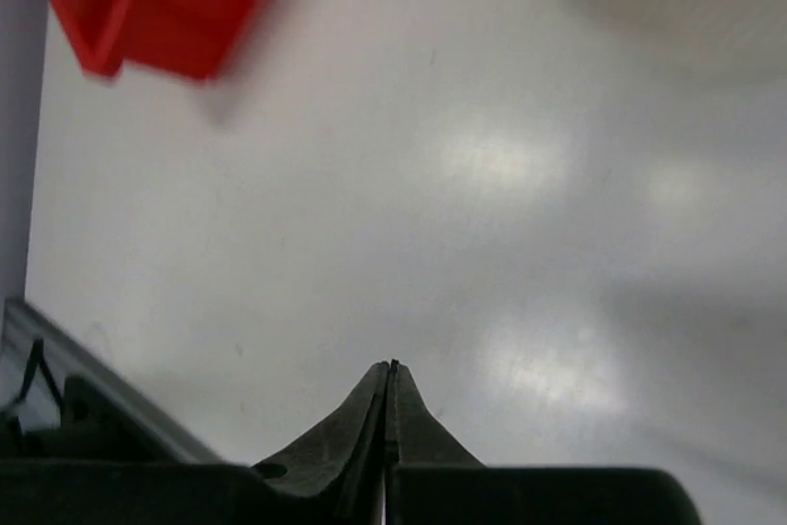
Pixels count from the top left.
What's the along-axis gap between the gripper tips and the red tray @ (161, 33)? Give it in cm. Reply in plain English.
The gripper's remaining advance to be level with the red tray @ (161, 33) is 24.5 cm.
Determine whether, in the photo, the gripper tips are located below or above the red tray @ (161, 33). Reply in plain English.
The gripper tips appear below the red tray @ (161, 33) in the photo.
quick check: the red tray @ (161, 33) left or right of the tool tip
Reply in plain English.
Measured against the claw, the red tray @ (161, 33) lies left.
